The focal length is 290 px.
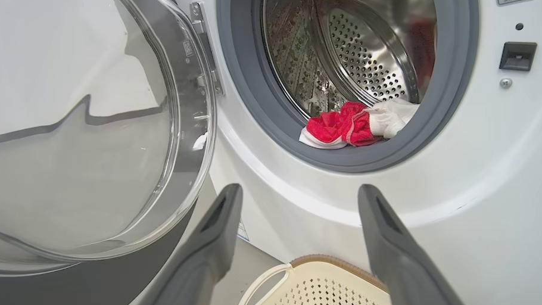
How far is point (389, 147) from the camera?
33.1 cm

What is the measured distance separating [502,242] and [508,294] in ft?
0.25

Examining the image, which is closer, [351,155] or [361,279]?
[351,155]

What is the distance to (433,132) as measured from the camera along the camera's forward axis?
289 mm

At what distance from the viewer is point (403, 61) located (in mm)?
625

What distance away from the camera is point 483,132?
0.25 m

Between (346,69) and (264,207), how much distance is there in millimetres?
390

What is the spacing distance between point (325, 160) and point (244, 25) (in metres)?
0.23

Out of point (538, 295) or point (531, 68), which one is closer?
point (531, 68)

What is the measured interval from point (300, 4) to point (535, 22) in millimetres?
486

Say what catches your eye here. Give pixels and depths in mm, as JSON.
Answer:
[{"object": "basket", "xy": [321, 300], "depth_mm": 504}]

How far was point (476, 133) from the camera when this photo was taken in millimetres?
260

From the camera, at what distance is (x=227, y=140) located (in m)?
0.53

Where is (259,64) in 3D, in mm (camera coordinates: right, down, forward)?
(-18, -146, 478)

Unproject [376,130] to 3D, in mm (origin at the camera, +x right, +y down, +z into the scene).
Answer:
(148, -31, 399)

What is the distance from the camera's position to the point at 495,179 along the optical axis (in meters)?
0.26

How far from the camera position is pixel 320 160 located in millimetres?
422

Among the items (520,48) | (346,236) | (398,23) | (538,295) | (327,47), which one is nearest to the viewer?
(520,48)
